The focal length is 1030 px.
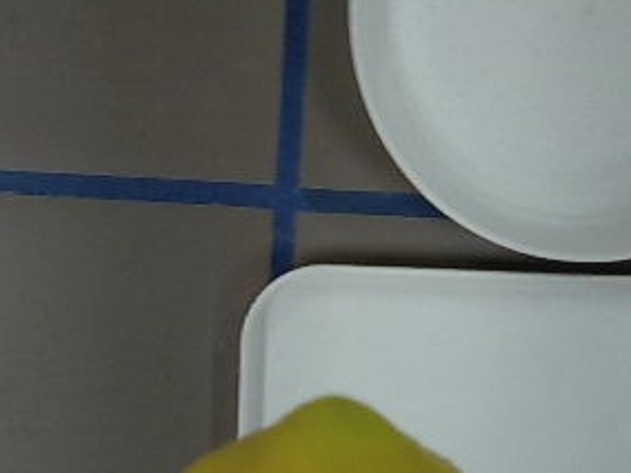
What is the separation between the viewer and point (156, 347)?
1.447 ft

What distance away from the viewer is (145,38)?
414 mm

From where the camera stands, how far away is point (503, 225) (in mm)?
425

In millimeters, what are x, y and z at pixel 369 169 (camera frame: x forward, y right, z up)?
(435, 22, 28)

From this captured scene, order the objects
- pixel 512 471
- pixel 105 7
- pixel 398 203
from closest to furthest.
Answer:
pixel 105 7, pixel 398 203, pixel 512 471

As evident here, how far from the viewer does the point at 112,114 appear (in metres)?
0.419

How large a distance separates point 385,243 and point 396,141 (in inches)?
2.06

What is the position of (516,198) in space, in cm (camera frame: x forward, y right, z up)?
(43.7, 8.3, 1.5)

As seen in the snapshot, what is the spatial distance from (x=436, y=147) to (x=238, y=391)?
0.134m

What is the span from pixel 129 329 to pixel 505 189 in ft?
0.552

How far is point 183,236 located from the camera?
43.2cm

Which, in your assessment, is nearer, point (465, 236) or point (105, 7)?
point (105, 7)

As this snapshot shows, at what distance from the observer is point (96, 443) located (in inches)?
17.60

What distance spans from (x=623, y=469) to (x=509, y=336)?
3.30 inches

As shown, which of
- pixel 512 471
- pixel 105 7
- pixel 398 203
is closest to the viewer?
pixel 105 7

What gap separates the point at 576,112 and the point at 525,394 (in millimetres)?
123

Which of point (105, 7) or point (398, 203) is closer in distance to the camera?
point (105, 7)

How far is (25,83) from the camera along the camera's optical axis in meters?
0.412

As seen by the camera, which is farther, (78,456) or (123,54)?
(78,456)

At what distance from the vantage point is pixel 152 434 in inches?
17.66

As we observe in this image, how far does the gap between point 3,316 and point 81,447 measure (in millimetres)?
68

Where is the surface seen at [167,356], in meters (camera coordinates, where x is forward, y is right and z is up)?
(0.442, -0.064, -0.052)

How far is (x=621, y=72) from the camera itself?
0.435 m
